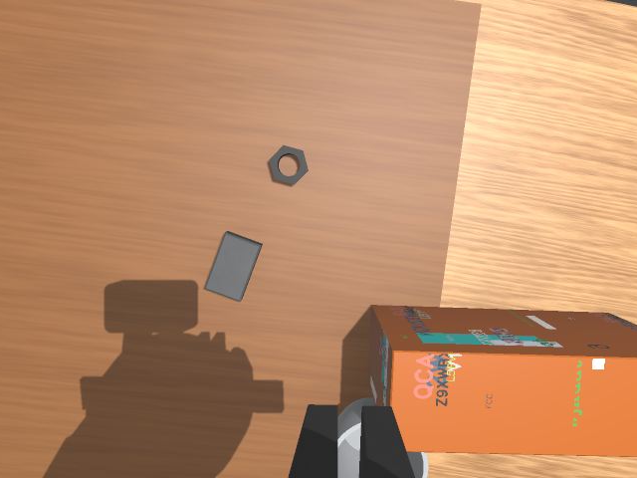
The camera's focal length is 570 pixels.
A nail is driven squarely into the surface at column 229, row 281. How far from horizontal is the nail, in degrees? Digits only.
90
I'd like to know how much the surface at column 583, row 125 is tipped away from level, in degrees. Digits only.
0
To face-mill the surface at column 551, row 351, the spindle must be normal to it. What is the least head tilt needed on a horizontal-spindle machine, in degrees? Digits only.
1
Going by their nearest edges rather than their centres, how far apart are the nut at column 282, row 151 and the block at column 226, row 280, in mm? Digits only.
49
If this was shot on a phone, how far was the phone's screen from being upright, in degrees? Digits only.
85
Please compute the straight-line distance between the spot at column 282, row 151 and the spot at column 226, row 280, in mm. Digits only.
103
